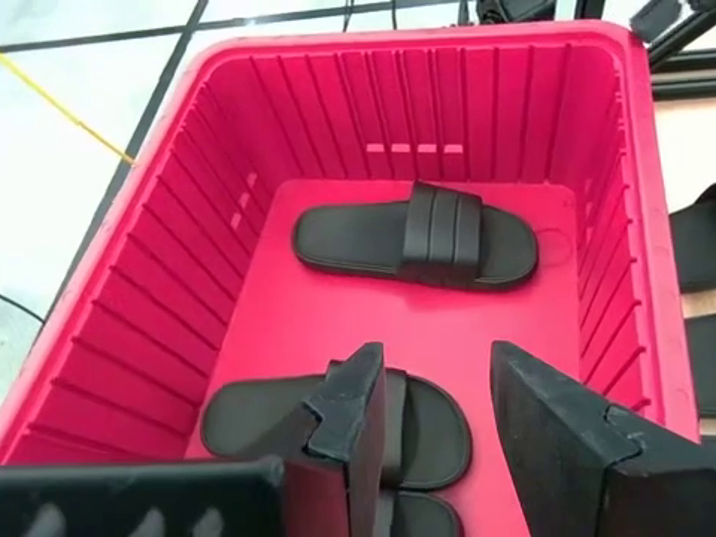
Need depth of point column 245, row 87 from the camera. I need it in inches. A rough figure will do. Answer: 20
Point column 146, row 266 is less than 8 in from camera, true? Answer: no
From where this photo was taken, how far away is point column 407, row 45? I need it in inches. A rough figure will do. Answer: 17
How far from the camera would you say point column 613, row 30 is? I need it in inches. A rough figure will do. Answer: 15
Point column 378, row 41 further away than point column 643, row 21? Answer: yes
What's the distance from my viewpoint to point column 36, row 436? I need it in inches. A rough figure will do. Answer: 14
